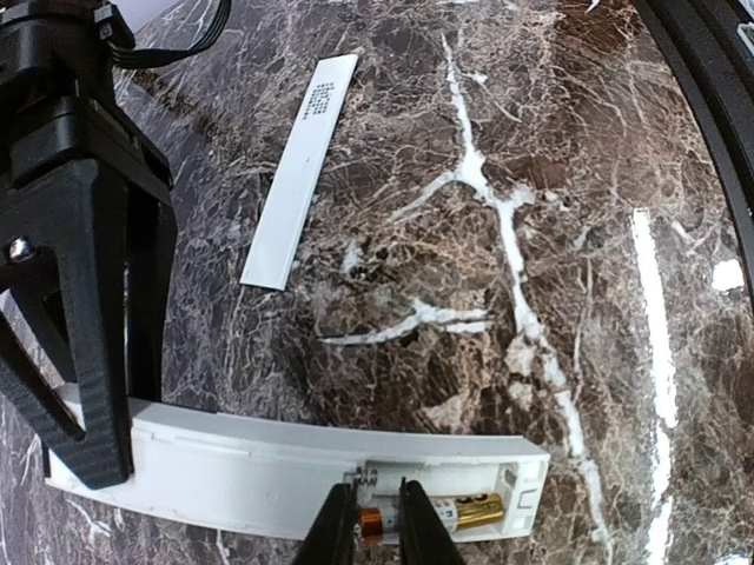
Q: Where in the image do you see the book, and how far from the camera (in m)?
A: No book in view, so I can't say.
